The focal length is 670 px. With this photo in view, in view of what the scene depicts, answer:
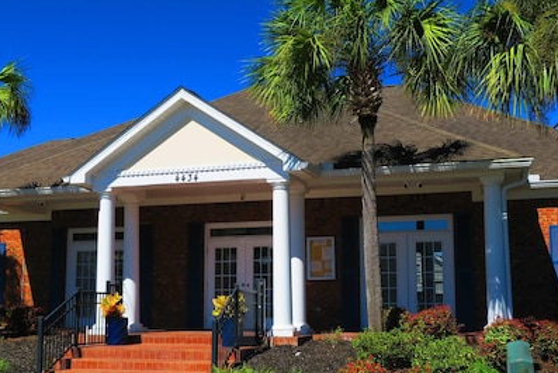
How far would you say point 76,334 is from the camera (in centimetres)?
1187

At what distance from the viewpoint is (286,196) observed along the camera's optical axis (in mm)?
12498

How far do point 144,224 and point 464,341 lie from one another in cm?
863

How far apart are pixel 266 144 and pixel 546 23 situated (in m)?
5.56

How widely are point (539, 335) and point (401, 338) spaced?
2164 millimetres

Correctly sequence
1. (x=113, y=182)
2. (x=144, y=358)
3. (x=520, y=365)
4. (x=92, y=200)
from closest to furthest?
(x=520, y=365)
(x=144, y=358)
(x=113, y=182)
(x=92, y=200)

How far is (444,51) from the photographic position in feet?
34.7

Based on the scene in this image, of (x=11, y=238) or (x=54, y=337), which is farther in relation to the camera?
(x=11, y=238)

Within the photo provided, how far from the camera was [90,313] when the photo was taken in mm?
16358

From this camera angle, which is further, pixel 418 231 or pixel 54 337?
pixel 418 231

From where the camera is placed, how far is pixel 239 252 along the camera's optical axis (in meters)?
15.8

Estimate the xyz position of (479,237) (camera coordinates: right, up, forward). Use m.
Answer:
(4.31, -1.09, 14.39)

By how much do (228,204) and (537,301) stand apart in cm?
721

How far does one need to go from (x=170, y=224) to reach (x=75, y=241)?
2773mm

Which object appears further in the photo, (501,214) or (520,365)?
(501,214)

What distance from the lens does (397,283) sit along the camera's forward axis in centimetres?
1468

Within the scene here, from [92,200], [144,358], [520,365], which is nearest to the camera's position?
[520,365]

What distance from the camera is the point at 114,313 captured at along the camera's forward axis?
12163 mm

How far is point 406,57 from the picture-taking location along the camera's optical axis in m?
11.1

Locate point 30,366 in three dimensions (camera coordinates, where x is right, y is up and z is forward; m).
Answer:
(-4.33, -3.13, 11.56)

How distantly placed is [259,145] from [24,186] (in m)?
5.95

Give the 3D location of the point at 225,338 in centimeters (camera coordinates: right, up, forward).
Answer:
(-90, -256, 1123)

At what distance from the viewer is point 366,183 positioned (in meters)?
11.4
